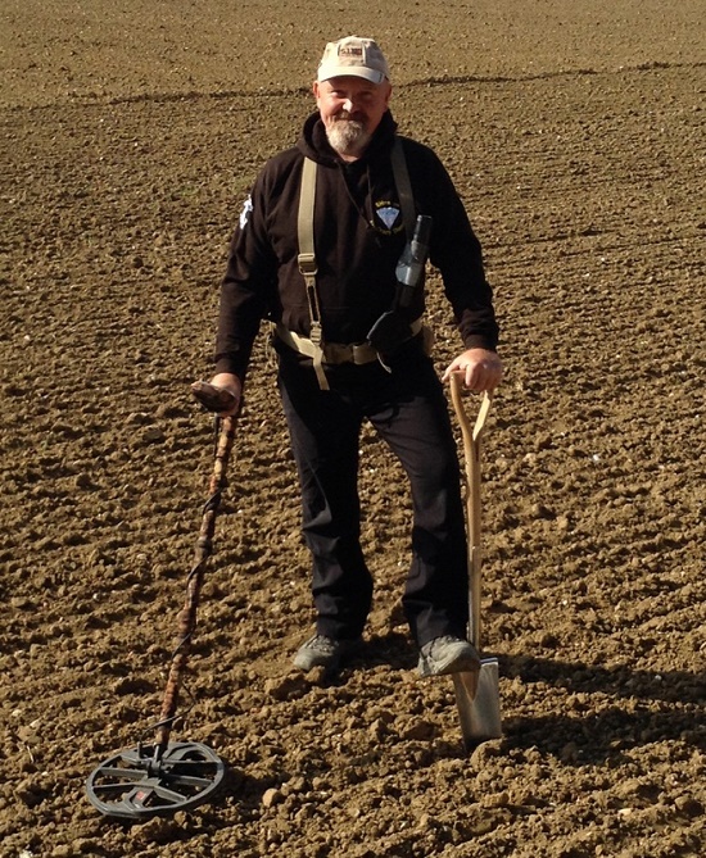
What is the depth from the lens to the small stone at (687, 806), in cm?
418.0
